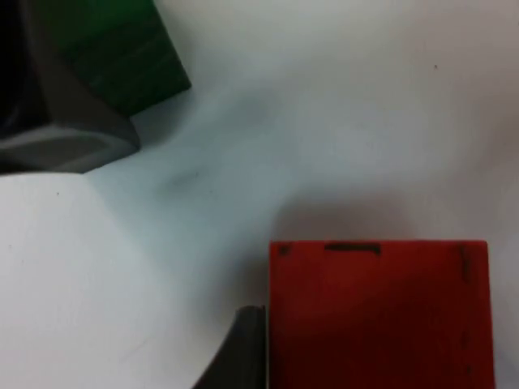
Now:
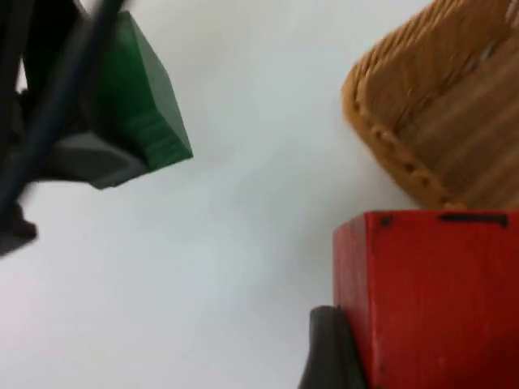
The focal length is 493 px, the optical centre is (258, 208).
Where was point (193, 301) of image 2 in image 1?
[144, 248]
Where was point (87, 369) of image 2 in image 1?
out of view
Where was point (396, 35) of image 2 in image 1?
out of view
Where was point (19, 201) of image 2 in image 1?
moved
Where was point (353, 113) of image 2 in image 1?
out of view
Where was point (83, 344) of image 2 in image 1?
out of view
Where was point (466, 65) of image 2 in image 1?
out of view
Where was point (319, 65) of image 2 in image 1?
out of view
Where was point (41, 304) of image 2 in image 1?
out of view
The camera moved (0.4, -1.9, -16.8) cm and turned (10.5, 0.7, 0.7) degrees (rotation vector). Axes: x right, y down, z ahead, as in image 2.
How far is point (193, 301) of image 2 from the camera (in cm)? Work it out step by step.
Same point in image 1: (144, 248)
Lens distortion: small
Without the rotation = (144, 248) rotated by (-10.5, -0.7, -0.7) degrees = (135, 343)
Disparity in x = 135 − 193 = -58 px
Pixels from centre = 135 − 258 = -123 px
Depth = (focal length × move right − pixels from centre × move ahead) ÷ disparity = (493 × 0.4 − (-123) × (-16.8)) ÷ (-58) = (197.2 − 2066.4) ÷ (-58) = -1869.2 ÷ (-58) = 32.2 cm
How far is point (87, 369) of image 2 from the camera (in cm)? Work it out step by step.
Same point in image 1: out of view, so can't triangulate
Depth ≈ 31.0 cm
